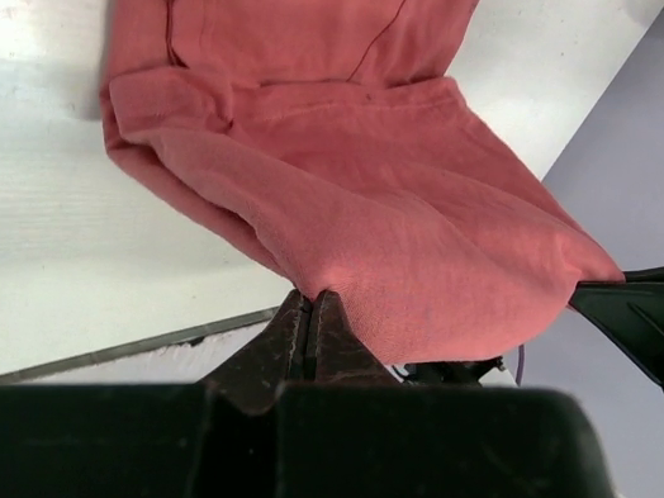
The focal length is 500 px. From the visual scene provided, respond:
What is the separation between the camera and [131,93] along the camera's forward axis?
229mm

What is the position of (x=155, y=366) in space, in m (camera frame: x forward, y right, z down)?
(0.414, -0.147, 0.098)

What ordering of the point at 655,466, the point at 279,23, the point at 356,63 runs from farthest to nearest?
the point at 655,466, the point at 356,63, the point at 279,23

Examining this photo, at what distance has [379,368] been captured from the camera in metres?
0.088

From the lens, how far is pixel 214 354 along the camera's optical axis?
459 millimetres

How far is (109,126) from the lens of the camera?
23.4cm

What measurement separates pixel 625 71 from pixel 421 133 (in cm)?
52.5

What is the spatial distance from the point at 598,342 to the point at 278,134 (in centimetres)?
68.9

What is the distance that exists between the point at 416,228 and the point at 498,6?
278mm

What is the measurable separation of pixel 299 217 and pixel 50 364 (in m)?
0.263

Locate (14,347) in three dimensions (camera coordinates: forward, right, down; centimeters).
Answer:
(30.9, -19.9, 6.2)

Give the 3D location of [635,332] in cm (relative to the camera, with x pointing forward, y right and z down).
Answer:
(30.5, 18.8, 5.2)

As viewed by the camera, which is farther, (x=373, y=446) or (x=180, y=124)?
(x=180, y=124)

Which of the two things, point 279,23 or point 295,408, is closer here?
point 295,408

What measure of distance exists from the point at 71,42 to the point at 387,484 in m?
0.245

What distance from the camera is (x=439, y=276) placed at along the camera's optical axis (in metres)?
0.207

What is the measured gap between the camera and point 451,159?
1.054 feet

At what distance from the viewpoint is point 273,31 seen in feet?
0.867

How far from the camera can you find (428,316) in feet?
0.655

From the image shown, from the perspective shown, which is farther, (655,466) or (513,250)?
(655,466)

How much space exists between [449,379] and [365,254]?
1.442 feet

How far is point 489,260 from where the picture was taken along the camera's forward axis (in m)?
0.249

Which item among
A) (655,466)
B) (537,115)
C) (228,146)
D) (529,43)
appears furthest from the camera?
(655,466)
